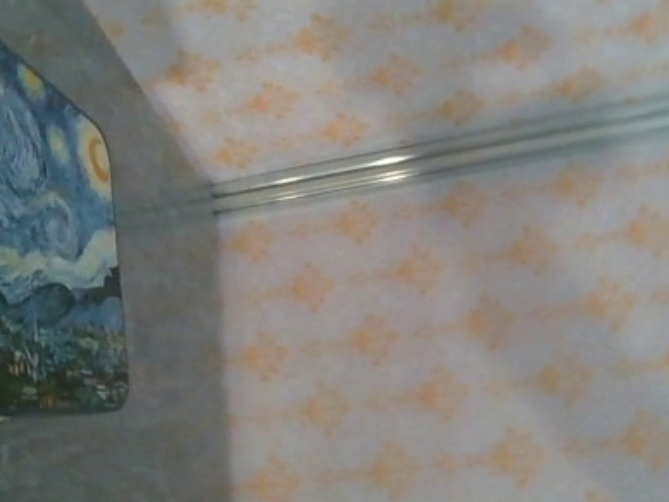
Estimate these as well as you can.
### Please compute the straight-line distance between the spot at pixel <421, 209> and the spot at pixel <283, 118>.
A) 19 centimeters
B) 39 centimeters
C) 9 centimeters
A)

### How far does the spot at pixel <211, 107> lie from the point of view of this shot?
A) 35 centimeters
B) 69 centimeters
B)

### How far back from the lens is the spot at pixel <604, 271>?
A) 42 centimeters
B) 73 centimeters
B)

